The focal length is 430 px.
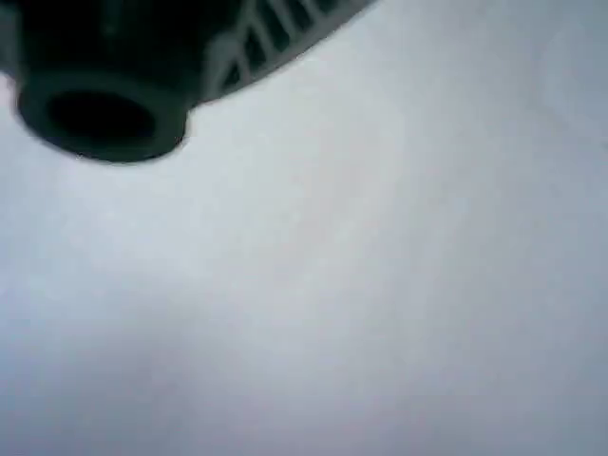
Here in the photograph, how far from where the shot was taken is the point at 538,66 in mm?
176

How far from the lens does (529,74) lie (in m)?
0.18

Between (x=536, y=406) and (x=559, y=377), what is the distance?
21 mm

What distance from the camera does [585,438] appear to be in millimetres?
241

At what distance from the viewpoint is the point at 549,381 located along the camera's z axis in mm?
228

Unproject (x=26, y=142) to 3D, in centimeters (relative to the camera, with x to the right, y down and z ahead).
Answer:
(-12.0, -3.4, 19.0)

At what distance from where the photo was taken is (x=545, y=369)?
22.6cm

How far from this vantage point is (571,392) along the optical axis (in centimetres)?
23.1

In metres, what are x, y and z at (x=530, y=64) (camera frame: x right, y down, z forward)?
(0.094, -0.064, 0.175)

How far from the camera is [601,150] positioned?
0.612 ft

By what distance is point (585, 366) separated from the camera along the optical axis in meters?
0.23
